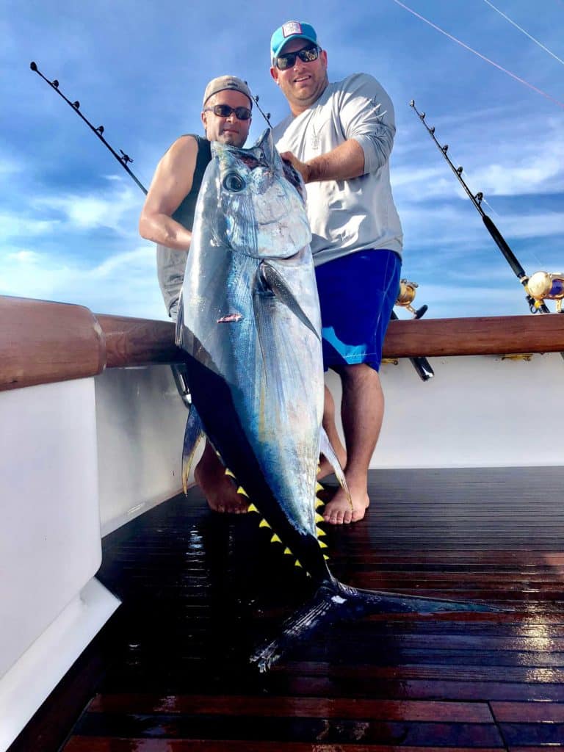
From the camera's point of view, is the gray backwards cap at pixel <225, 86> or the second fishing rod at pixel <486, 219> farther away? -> the second fishing rod
